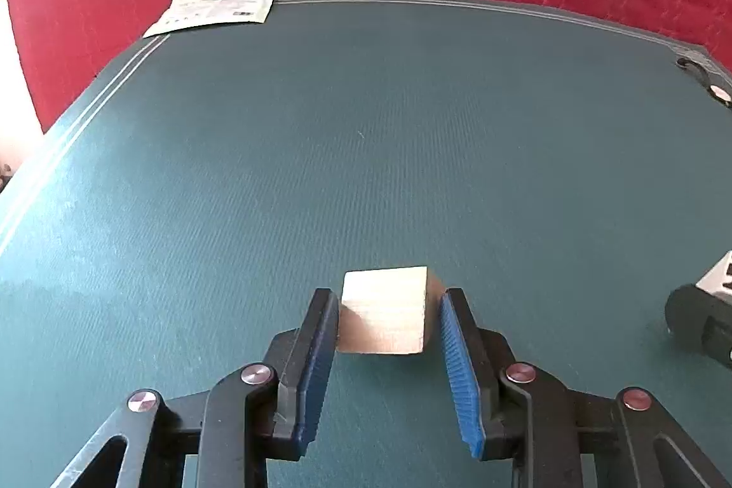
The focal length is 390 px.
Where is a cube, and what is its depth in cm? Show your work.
Position in the image: (383, 311)
Edge pixels: (389, 354), (392, 268)
Size in pixels = √((392 − 389)² + (354 − 268)²) = 86 px
Physical size ≈ 2.8 cm
Distance = focal length × physical size / size in pixels = 390 × 2.8 / 86 = 12.7 cm
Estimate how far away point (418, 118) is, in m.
0.244
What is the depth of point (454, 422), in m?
0.120
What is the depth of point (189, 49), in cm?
31.8
